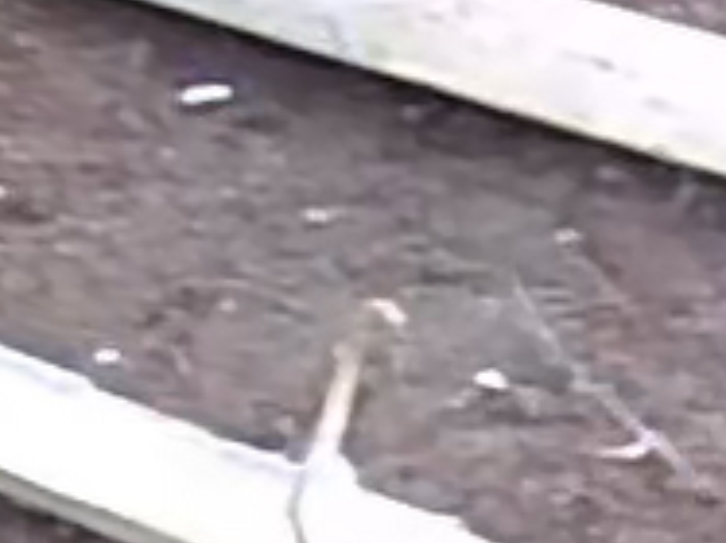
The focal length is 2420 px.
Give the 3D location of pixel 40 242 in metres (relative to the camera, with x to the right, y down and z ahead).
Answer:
(-0.087, -0.008, 0.669)

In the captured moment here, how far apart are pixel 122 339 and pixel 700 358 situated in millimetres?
154

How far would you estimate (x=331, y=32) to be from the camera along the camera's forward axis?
27.08 inches

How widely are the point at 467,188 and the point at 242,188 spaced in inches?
2.48

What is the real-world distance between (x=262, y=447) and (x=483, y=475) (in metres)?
0.056

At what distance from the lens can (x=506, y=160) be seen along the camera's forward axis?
67.4 centimetres

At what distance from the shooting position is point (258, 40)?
697 millimetres

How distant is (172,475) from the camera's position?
1.965 ft

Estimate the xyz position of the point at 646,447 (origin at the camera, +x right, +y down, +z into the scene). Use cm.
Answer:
(7.2, 4.5, 61.3)

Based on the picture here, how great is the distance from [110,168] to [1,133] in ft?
0.109

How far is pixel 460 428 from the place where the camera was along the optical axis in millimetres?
617

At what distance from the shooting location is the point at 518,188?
0.669m

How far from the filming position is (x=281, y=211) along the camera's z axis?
2.213ft

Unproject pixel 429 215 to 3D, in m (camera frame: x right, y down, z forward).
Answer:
(0.018, -0.015, 0.666)

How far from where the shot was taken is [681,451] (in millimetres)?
613

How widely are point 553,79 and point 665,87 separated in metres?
0.031

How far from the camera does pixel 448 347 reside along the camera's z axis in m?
0.633

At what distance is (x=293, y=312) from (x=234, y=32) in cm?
9.5
